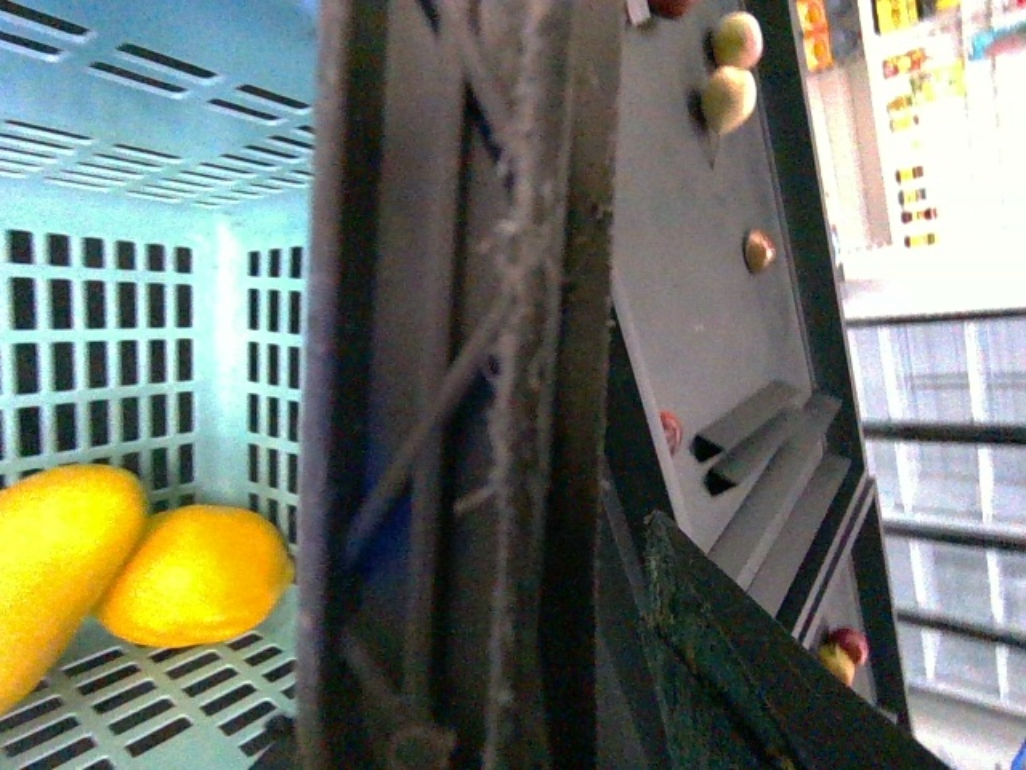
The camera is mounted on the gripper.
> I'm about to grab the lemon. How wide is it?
67 mm
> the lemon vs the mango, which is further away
The lemon
